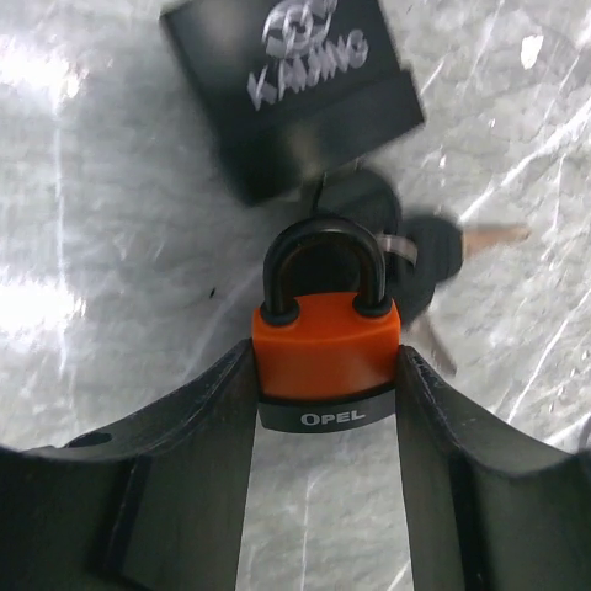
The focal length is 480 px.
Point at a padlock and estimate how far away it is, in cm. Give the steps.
Position in the image: (325, 347)
Edges: (251, 331), (398, 315)
Size in the image = sqrt((398 - 251)^2 + (331 - 315)^2) = 148 px
Real size: about 4.1 cm
Depth = focal length * real size / size in the image = 480 * 4.1 / 148 = 13.3 cm
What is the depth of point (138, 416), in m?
0.088
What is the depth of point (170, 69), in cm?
12.7
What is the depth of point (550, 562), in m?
0.043
